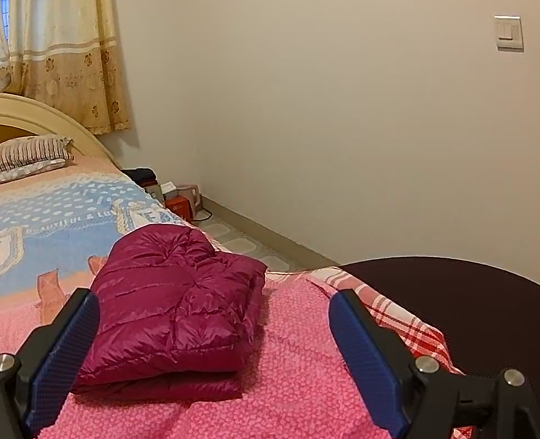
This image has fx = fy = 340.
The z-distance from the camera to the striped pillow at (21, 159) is 1.4 metres.
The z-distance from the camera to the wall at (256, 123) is 1.7 metres.
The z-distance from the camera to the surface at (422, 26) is 0.9 metres.
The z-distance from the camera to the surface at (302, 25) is 1.2 metres.
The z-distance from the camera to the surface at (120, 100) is 1.9 metres.
